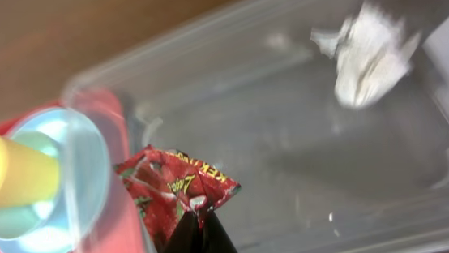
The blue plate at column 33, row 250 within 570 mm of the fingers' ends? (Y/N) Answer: Y
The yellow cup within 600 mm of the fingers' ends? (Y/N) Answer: Y
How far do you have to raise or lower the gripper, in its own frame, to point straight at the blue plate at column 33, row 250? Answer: down: 183 mm
